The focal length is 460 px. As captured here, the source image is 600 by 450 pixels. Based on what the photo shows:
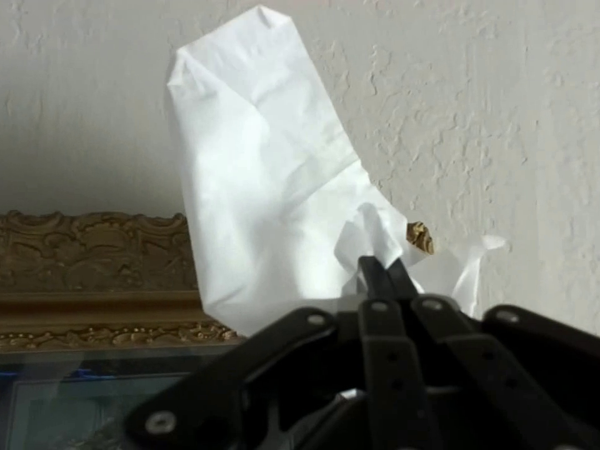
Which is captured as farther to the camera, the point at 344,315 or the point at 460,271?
the point at 460,271

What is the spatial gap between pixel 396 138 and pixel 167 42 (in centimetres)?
17.4

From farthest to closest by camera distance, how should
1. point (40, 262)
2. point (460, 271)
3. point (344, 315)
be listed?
point (40, 262) → point (460, 271) → point (344, 315)

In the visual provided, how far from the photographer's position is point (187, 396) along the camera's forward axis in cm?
9.2

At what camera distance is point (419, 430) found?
74 millimetres

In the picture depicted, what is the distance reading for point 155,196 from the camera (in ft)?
0.94

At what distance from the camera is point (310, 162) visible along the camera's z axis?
0.587 ft

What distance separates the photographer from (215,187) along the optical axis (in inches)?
6.71

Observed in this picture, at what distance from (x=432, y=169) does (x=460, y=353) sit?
255 millimetres

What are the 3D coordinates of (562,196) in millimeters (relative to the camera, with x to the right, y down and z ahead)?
(203, -22, 355)

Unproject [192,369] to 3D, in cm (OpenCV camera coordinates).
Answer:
(-5.8, 7.8, 24.7)

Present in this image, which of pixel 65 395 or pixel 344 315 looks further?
pixel 65 395

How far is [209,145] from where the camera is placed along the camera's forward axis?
6.74 inches

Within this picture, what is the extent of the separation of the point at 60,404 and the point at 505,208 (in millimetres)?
312

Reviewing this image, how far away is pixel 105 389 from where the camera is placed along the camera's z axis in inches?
9.22

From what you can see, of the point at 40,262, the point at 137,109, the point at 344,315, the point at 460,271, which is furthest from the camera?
the point at 137,109

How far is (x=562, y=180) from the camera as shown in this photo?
35.9cm

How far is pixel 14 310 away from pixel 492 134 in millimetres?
336

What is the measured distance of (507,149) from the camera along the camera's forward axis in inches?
13.98

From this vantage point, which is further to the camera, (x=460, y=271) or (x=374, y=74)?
(x=374, y=74)

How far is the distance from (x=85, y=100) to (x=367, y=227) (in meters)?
0.22

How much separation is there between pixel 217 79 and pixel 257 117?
0.02m

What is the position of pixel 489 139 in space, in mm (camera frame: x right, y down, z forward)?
(146, -66, 354)
